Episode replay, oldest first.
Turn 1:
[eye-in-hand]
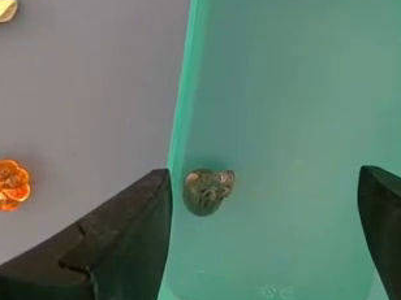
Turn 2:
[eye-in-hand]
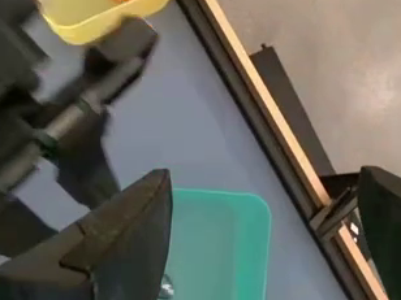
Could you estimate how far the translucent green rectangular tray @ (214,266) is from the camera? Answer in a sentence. The scene depth at the translucent green rectangular tray @ (214,266) is 39.3 centimetres.
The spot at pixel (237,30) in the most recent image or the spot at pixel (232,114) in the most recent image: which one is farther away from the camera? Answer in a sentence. Looking at the spot at pixel (237,30) in the most recent image and the spot at pixel (232,114) in the most recent image, the one further back is the spot at pixel (237,30) in the most recent image.
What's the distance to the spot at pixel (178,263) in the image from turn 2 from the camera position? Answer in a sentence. The spot at pixel (178,263) in the image from turn 2 is at a depth of 38.7 centimetres.
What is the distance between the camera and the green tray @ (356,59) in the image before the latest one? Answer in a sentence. The depth of the green tray @ (356,59) in the image before the latest one is 18.9 centimetres.
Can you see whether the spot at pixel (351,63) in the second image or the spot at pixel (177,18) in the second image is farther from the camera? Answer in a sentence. Comparing how far the spot at pixel (351,63) in the second image and the spot at pixel (177,18) in the second image are from the camera, the farther is the spot at pixel (351,63) in the second image.
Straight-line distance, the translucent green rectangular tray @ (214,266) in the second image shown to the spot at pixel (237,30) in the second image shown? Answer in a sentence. The segment joining the translucent green rectangular tray @ (214,266) in the second image shown and the spot at pixel (237,30) in the second image shown has a length of 104.0 centimetres.
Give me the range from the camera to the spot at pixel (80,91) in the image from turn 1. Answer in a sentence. Relative to the camera, the spot at pixel (80,91) in the image from turn 1 sits at a depth of 18.8 centimetres.
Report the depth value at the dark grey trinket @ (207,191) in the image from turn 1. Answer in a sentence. The range from the camera to the dark grey trinket @ (207,191) in the image from turn 1 is 19.7 centimetres.
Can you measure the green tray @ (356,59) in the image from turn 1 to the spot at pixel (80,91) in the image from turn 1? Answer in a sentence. The segment joining the green tray @ (356,59) in the image from turn 1 and the spot at pixel (80,91) in the image from turn 1 has a length of 12.5 centimetres.
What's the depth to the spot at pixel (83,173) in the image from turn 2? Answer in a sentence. Seen from the camera, the spot at pixel (83,173) in the image from turn 2 lies at a depth of 19.6 centimetres.
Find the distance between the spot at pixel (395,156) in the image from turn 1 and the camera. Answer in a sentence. The range from the camera to the spot at pixel (395,156) in the image from turn 1 is 20.4 centimetres.
